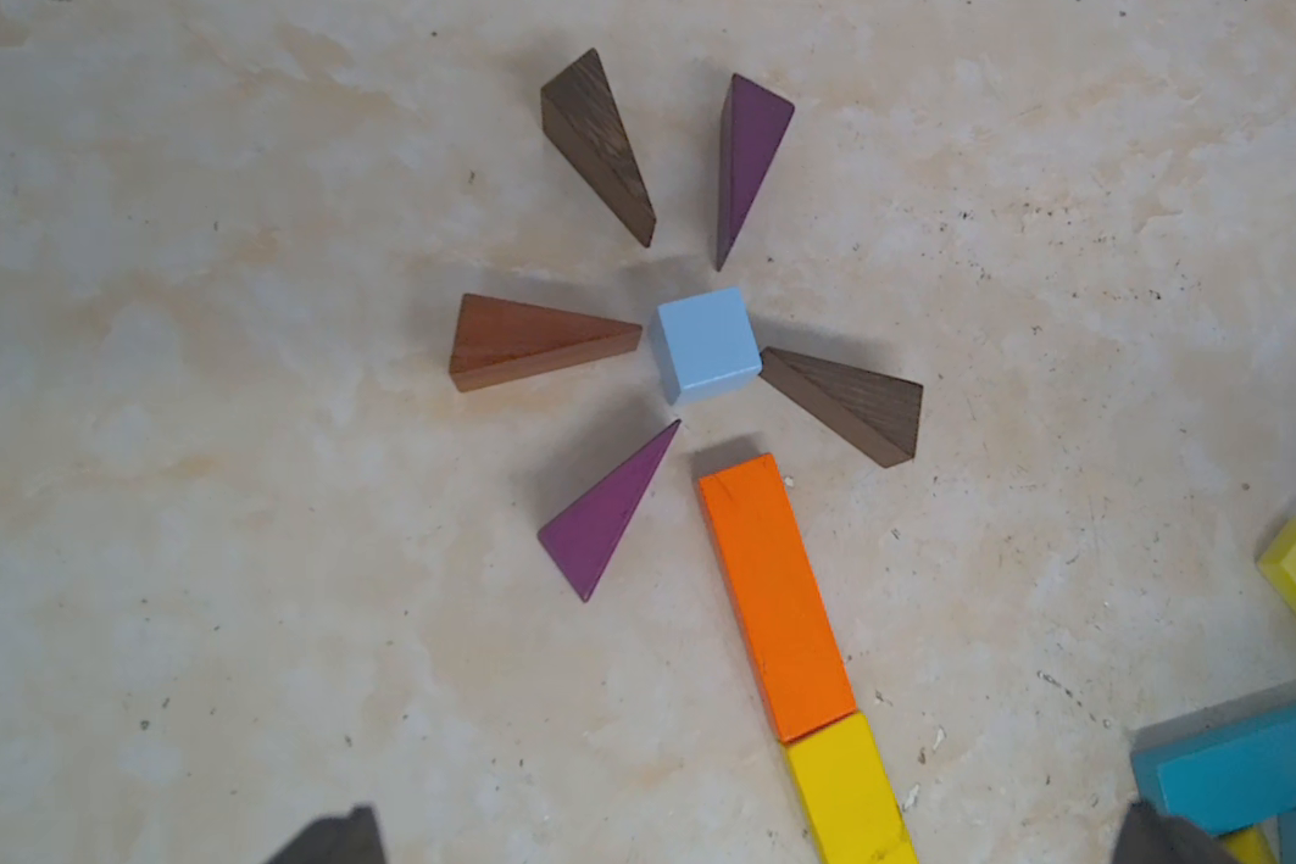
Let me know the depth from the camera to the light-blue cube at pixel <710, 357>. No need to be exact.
About 275 millimeters
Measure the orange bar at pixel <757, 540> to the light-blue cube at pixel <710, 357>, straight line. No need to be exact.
About 61 millimeters
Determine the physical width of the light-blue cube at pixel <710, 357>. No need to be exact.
About 33 millimeters
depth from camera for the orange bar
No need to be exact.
About 283 millimeters
